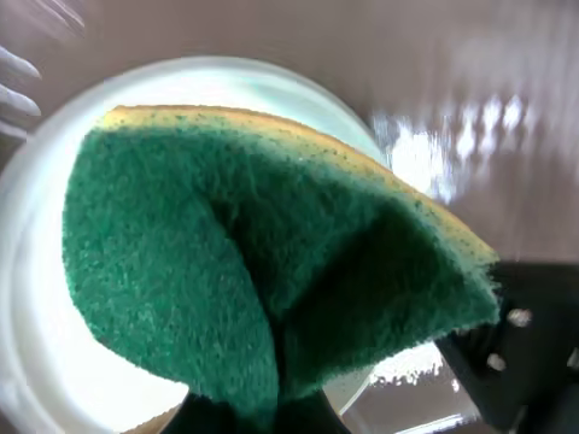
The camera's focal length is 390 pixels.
1. Point (296, 207) is how far from the camera?
7.1 cm.
2. Which is more close to camera, point (159, 276) or point (9, 171)?
Point (159, 276).
3. Point (334, 315) — depth?
7.2 cm.
